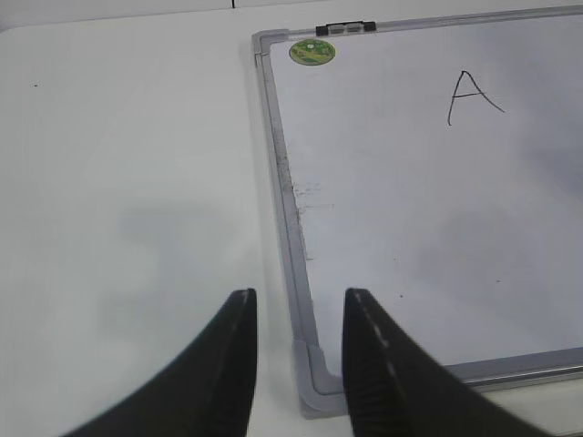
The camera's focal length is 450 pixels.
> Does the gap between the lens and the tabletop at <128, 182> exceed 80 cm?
No
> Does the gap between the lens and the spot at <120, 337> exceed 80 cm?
No
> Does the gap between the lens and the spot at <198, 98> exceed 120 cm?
No
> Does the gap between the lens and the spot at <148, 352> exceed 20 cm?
Yes
